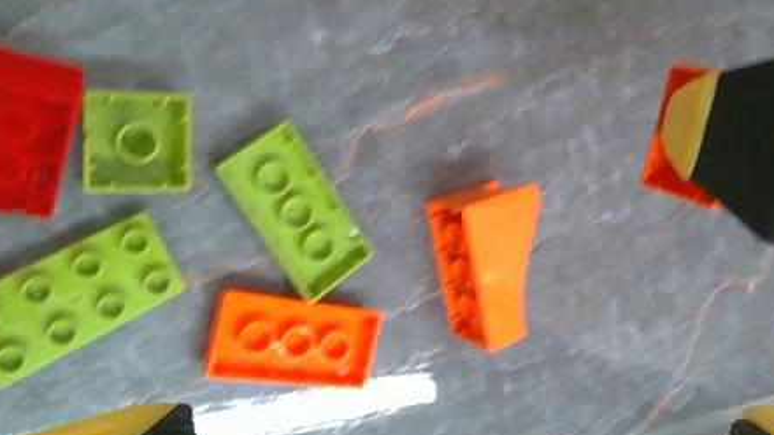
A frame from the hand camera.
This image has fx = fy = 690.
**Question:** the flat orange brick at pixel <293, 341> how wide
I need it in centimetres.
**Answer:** approx. 3.3 cm

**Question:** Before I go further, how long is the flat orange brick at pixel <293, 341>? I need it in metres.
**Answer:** approx. 0.066 m

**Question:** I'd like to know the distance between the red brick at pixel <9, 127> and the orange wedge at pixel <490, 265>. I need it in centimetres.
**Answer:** approx. 17.5 cm

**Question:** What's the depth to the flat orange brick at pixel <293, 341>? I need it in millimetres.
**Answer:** approx. 266 mm

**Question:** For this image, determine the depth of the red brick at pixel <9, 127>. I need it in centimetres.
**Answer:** approx. 20.1 cm

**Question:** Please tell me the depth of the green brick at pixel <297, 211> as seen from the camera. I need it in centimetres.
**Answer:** approx. 26.4 cm

